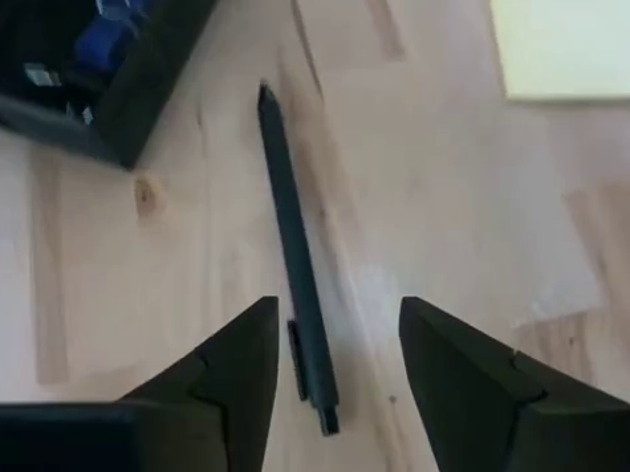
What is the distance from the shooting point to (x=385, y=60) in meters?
0.208

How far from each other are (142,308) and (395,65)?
15.9cm

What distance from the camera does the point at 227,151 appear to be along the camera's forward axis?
0.191m

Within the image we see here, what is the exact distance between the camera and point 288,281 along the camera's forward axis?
17.0 centimetres

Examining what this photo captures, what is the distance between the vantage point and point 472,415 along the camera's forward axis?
70 mm

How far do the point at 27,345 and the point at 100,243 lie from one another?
1.88 inches

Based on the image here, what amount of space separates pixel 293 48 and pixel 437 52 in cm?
6.9

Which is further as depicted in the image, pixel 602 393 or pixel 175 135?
pixel 175 135

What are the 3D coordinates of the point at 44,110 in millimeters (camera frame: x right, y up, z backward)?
(-103, 48, -160)

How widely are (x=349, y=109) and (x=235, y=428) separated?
0.538ft

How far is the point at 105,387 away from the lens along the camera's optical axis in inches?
6.26

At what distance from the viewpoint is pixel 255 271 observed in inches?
6.86

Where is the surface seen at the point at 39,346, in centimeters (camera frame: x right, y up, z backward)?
(-10.8, -4.3, -16.3)

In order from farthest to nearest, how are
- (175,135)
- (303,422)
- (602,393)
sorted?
(175,135)
(303,422)
(602,393)

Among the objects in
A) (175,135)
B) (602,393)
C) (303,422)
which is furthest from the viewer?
(175,135)

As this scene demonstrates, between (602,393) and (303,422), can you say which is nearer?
(602,393)

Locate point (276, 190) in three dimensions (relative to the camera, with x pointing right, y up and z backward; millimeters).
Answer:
(-16, 19, -180)

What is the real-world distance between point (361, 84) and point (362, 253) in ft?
0.272

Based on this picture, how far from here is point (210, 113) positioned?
0.647 ft

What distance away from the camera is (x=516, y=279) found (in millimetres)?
176

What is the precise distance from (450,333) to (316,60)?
0.539 ft

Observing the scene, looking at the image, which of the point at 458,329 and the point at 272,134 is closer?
the point at 458,329

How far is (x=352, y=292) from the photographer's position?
0.173 meters
